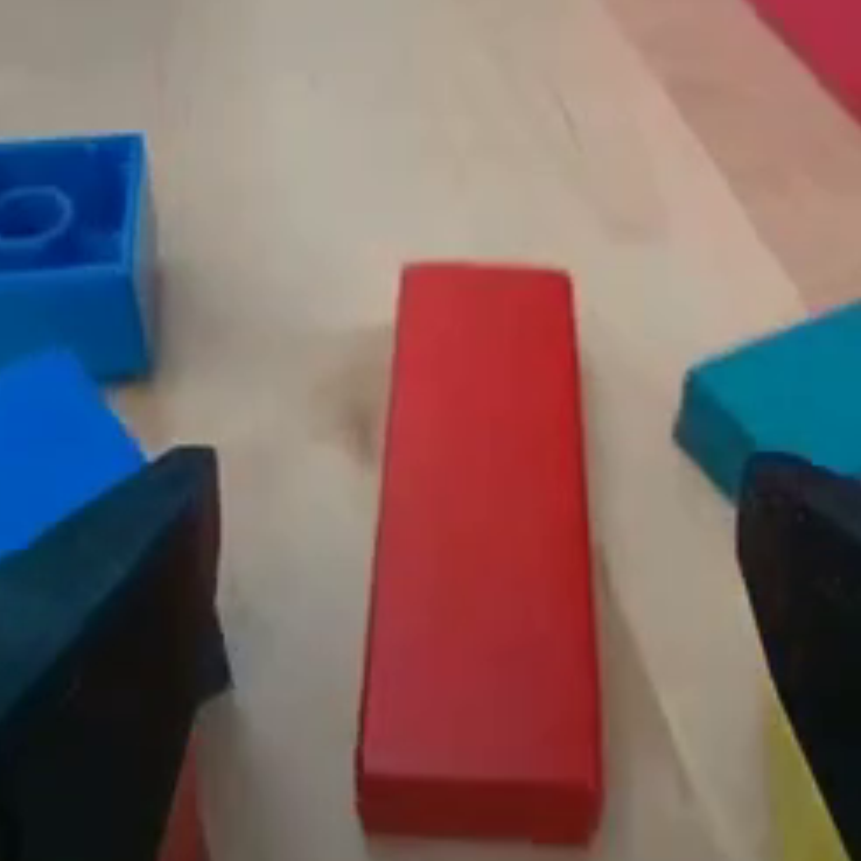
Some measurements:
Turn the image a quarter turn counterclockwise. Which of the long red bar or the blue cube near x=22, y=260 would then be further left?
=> The blue cube
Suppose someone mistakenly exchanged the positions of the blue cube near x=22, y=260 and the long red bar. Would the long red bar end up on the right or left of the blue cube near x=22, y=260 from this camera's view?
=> Left
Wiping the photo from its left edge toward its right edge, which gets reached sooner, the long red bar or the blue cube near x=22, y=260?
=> The blue cube
